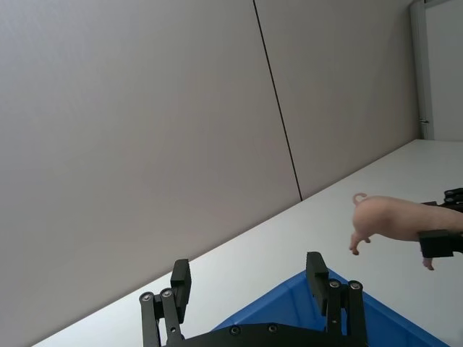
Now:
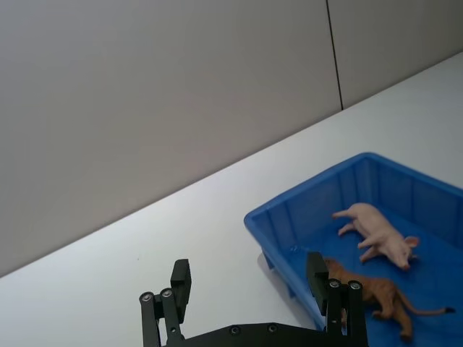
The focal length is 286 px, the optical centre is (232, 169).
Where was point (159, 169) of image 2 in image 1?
[113, 270]
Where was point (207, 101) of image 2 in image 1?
[167, 199]
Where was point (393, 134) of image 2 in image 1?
[347, 231]
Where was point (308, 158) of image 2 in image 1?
[268, 257]
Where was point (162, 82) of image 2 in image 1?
[120, 182]
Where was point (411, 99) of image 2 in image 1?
[363, 193]
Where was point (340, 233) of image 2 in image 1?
out of view
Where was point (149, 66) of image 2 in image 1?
[108, 168]
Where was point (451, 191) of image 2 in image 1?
[396, 322]
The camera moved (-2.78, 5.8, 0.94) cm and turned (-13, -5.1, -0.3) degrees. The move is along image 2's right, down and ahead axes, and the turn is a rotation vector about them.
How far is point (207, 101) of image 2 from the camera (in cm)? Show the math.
Same point in image 1: (167, 199)
Lens distortion: small
Without the rotation = (167, 199) rotated by (13, 5.1, 0.3) degrees = (193, 134)
Parallax in y = 134 - 101 = 33 px
Pixels from centre = 134 - 169 = -35 px
Depth = (focal length * move down - pixels from centre * move ahead) / parallax = (286 * 5.8 - (-35) * 0.94) / 33 = (1658.8 - (-32.9)) / 33 = 1691.7 / 33 = 51.3 cm
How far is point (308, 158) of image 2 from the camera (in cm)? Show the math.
Same point in image 1: (268, 257)
Lens distortion: small
Without the rotation = (268, 257) rotated by (13, 5.1, 0.3) degrees = (292, 190)
Parallax in y = 190 - 158 = 32 px
Pixels from centre = 190 - 169 = 21 px
Depth = (focal length * move down - pixels from centre * move ahead) / parallax = (286 * 5.8 - 21 * 0.94) / 32 = (1658.8 - 19.74) / 32 = 1639.06 / 32 = 51.2 cm
